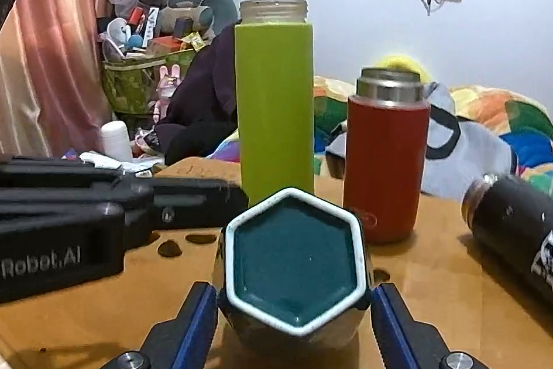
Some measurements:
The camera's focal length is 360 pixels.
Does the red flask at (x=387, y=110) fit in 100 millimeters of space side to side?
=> yes
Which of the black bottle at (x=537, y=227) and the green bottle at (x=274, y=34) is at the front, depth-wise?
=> the black bottle
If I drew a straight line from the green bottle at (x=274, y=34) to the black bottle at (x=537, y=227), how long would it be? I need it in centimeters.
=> ~22.5 centimeters
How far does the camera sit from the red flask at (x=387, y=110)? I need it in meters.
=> ~0.227 meters
